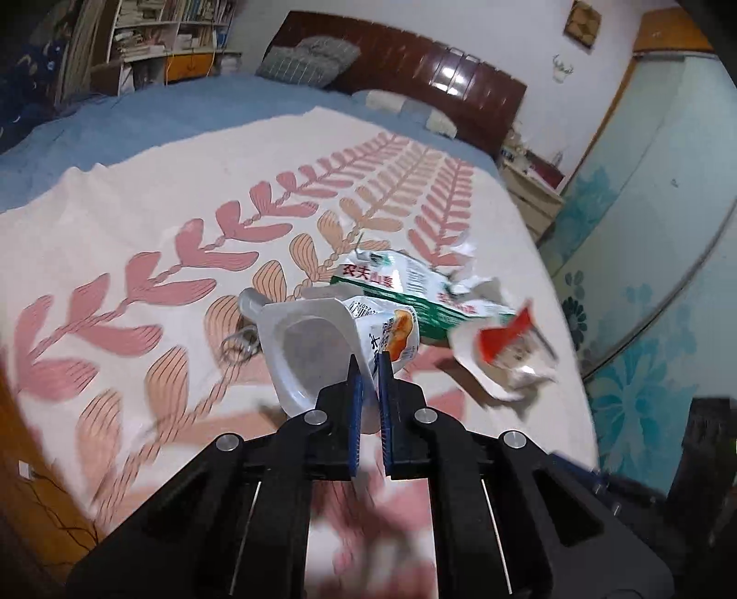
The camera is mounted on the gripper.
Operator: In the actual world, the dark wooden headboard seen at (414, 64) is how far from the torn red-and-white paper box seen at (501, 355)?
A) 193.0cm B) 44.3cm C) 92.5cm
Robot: A
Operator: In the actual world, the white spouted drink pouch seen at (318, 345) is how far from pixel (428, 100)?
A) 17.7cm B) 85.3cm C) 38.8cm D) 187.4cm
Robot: D
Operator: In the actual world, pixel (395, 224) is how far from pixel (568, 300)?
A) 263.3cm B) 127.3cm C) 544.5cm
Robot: B
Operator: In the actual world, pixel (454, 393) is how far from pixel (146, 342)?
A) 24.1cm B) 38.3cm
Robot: A
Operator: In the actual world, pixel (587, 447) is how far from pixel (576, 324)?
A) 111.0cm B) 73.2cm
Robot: A
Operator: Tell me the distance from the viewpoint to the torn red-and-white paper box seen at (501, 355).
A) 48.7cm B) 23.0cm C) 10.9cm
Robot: B
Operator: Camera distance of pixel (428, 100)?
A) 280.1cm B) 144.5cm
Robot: B
